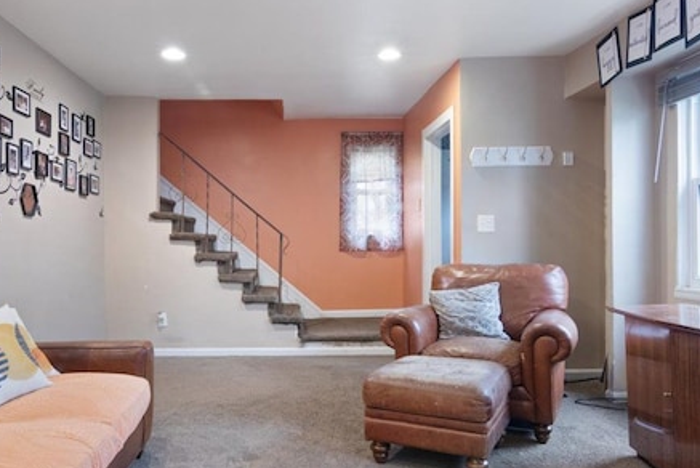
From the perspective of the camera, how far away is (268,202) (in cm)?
557

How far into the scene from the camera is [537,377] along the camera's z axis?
8.29ft

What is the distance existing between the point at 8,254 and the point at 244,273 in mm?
2321

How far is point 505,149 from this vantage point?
150 inches

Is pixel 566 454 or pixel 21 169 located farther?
pixel 21 169

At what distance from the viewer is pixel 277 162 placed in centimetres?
558

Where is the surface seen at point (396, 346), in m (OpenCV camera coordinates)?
(0.26, 0.65, 2.76)

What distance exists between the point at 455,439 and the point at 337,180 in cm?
387

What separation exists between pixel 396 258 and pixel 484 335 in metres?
2.74

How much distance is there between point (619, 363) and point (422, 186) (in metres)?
2.34

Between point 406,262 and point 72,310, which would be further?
point 406,262

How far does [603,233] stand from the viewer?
382cm

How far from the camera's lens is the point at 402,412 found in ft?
7.27

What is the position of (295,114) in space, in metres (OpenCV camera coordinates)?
(-0.63, -1.33, 5.38)

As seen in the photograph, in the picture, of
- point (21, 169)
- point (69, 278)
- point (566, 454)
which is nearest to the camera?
point (566, 454)

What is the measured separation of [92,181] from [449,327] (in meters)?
3.24

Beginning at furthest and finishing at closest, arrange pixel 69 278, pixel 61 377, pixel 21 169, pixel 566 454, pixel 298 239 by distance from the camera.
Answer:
pixel 298 239
pixel 69 278
pixel 21 169
pixel 566 454
pixel 61 377

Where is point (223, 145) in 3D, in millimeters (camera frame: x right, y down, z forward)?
(-1491, -1034, 5518)

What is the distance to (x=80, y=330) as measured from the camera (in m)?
3.76

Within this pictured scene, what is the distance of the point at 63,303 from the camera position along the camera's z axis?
3.49m

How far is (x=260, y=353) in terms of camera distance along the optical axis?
179 inches

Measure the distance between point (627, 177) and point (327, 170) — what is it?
309 cm

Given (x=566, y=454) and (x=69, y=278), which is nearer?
(x=566, y=454)
